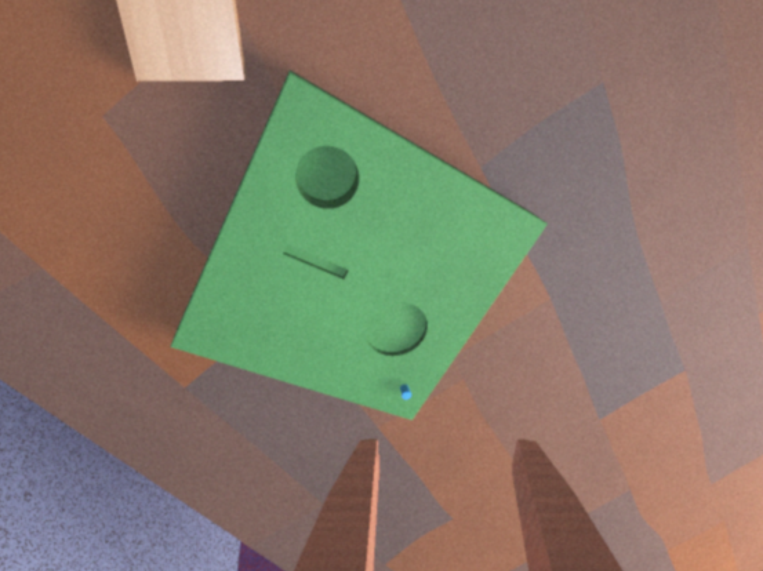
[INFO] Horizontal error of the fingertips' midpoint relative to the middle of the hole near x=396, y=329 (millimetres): 16
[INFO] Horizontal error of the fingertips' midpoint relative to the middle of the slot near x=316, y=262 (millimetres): 35
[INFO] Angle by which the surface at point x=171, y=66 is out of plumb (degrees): 90
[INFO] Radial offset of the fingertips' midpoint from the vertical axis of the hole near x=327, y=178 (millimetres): 57
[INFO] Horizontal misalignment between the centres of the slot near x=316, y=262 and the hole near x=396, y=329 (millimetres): 48
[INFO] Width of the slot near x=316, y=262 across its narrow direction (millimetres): 5
